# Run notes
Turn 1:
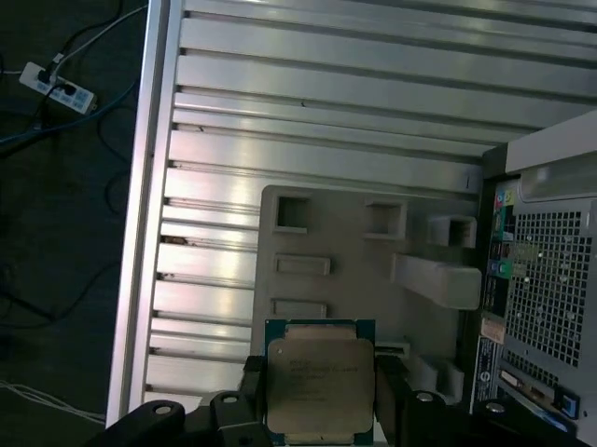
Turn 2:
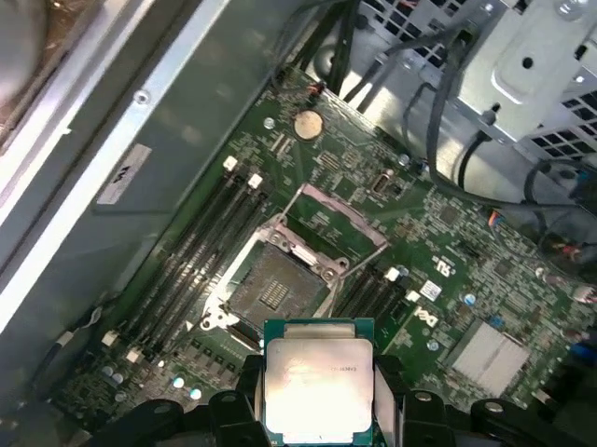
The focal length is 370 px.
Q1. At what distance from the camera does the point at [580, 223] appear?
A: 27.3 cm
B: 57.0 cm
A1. A

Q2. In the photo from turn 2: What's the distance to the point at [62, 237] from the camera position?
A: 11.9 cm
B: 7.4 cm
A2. A

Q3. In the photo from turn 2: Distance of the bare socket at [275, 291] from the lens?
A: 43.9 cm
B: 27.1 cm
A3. B

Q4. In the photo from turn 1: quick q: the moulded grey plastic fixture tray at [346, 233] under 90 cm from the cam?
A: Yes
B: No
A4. A

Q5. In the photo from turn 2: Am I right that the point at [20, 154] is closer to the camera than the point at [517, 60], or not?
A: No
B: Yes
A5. A

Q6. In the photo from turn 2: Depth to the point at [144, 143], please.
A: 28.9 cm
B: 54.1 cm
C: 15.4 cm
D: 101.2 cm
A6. C

